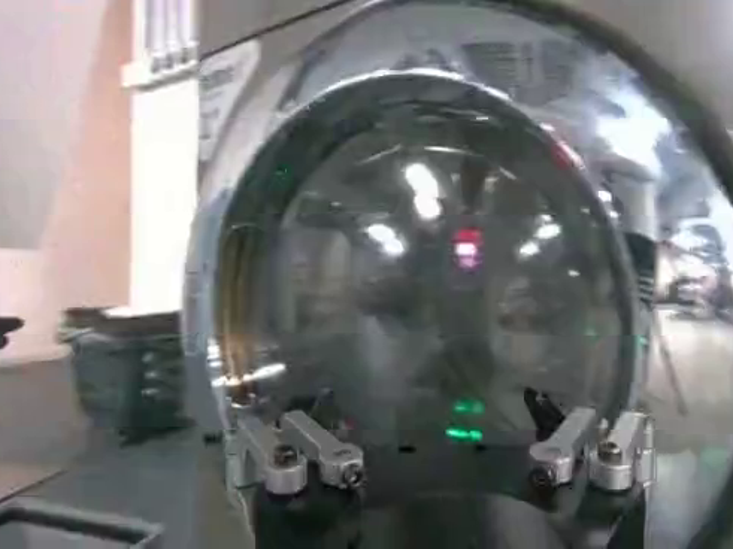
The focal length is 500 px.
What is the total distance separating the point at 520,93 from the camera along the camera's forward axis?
38.5cm

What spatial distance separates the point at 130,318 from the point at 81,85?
72.7cm

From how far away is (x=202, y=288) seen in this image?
1.904 feet

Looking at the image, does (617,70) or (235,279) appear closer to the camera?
(617,70)

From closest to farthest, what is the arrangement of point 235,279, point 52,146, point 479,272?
point 479,272
point 235,279
point 52,146

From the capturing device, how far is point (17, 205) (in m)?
1.51

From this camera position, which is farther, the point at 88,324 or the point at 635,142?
the point at 88,324

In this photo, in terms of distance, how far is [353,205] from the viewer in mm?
520

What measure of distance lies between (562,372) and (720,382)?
4.53 inches

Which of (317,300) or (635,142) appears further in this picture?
(317,300)

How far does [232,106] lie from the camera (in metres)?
0.60

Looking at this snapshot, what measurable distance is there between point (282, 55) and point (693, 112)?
15.72 inches

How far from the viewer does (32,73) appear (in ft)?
4.76

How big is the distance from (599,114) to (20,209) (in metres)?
1.66

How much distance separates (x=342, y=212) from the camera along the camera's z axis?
52.9 centimetres

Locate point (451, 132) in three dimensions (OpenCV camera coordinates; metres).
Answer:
(0.078, -0.129, 0.445)

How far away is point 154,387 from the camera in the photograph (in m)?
1.62

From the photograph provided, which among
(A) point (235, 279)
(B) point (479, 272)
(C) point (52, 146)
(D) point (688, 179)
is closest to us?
(D) point (688, 179)

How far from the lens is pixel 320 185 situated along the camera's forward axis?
1.774 ft

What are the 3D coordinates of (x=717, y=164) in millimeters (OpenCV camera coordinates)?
(235, -74, 310)

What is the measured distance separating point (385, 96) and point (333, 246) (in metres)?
0.17

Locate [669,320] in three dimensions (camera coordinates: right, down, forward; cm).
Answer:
(21.3, 3.2, 32.9)

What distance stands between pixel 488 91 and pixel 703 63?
0.15 meters
